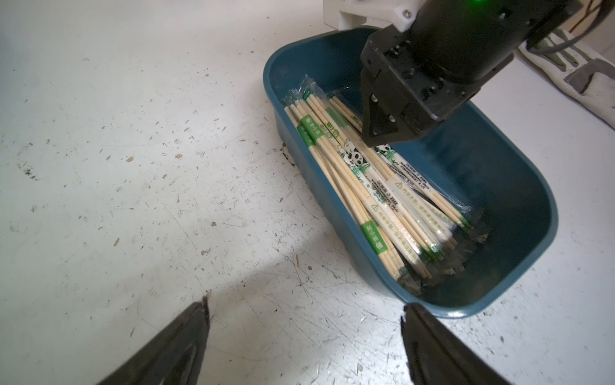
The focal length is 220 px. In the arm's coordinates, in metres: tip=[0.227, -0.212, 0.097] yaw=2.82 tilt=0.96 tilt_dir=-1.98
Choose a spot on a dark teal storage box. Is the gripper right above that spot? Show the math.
Dark teal storage box: pixel (471, 161)
Where the gripper would land: (294, 313)
Offset right in the image ≈ 0.172 m
Offset up in the image ≈ 0.125 m
Image right, in the arm's axes = (cos(yaw), sin(yaw)) = (cos(2.82), sin(2.82)) = (-0.949, 0.316)
Image up, in the arm's axes = (-sin(yaw), cos(yaw)) = (-0.316, -0.949)
Move = offset right · image right + offset up · image up = 0.172 · (-0.949, 0.316) + 0.125 · (-0.316, -0.949) = (-0.203, -0.064) m
Target = tip + move = (0.227, -0.212) + (-0.203, -0.064) = (0.024, -0.276) m
Distance to move = √((-0.203)² + (-0.064)²) = 0.213 m
Lined up (within 0.02 m)? 0.213 ≥ 0.02, so no
